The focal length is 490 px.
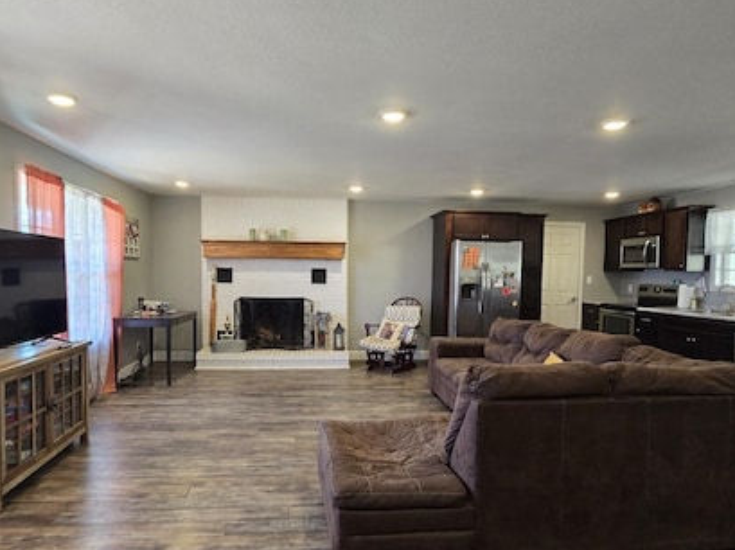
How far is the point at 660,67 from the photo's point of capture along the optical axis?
255cm

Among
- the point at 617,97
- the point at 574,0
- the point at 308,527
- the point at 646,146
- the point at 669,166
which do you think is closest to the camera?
the point at 574,0

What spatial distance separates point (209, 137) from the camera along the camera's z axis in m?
3.89

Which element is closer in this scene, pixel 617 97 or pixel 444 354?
pixel 617 97

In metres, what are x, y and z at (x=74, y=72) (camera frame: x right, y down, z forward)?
(-1.58, -1.07, 2.66)

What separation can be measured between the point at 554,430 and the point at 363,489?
2.85 feet

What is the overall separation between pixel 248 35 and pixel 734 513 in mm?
3128

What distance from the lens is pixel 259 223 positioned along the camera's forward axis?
707cm

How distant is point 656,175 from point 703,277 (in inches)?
70.9

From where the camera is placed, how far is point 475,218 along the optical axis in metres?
6.77

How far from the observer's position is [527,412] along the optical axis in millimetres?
2099

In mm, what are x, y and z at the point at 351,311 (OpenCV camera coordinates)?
(-261, 587, 7415)

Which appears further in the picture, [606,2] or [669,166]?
[669,166]

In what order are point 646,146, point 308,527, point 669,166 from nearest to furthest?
point 308,527
point 646,146
point 669,166

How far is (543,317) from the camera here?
783cm

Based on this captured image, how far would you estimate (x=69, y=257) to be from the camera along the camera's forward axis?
4303mm

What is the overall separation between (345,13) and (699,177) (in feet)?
16.3

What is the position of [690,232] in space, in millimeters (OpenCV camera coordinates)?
(3878, -482, 6022)

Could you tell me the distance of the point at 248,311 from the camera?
7.09 meters

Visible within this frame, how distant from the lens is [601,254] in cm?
784

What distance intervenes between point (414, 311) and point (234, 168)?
3172 mm

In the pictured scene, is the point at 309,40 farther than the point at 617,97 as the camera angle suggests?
No

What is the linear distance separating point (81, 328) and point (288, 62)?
339 cm
